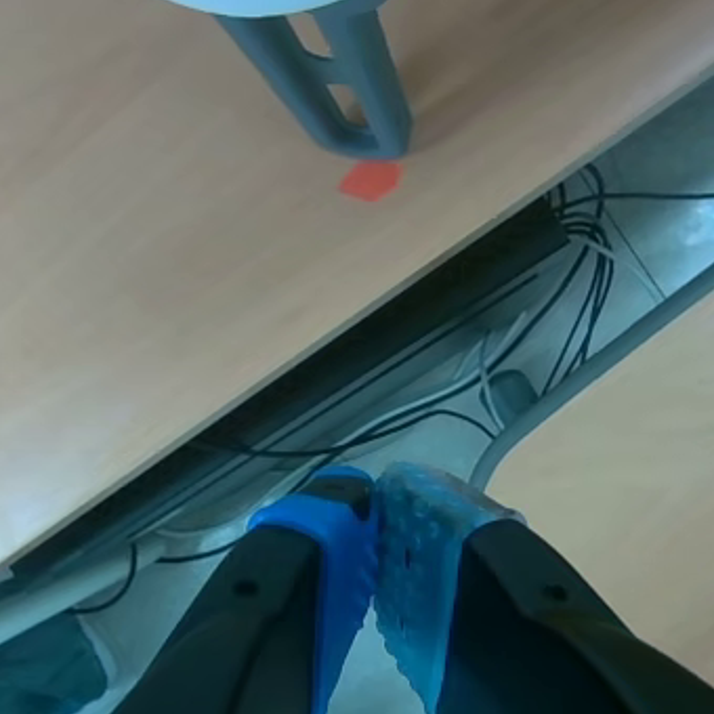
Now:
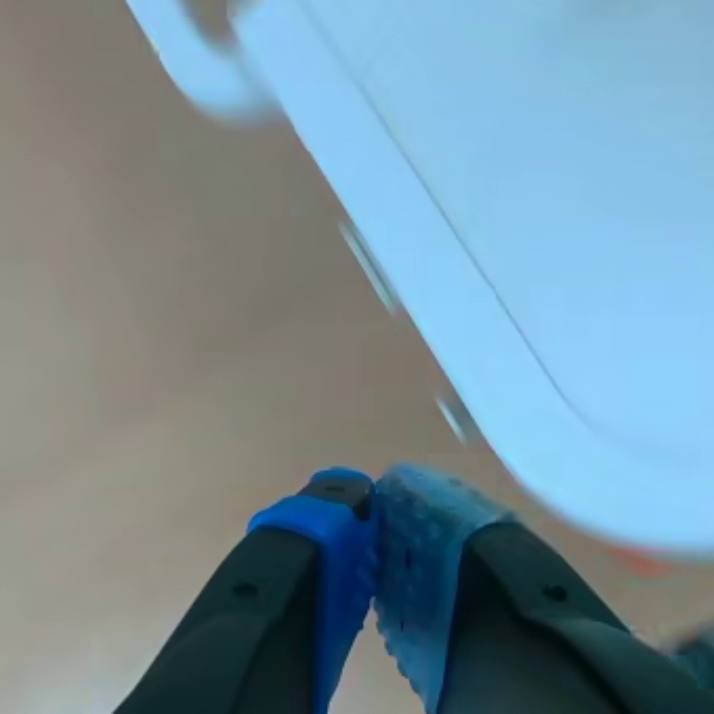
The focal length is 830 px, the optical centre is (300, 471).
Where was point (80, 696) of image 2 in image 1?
out of view
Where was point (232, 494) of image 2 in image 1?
out of view
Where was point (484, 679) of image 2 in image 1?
on the gripper
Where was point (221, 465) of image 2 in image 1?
out of view
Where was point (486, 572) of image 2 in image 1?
on the gripper
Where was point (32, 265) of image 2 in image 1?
out of view
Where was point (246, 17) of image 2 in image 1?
out of view
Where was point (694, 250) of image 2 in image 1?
out of view
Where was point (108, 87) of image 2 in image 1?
out of view
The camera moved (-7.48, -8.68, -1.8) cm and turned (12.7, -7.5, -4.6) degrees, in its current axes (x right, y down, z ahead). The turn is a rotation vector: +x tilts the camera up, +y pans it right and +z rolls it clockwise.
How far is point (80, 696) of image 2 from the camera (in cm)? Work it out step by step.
Same point in image 1: out of view, so can't triangulate
Estimated depth ≈ 51.9 cm
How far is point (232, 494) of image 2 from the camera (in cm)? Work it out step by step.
Same point in image 1: out of view, so can't triangulate
Estimated depth ≈ 49.8 cm
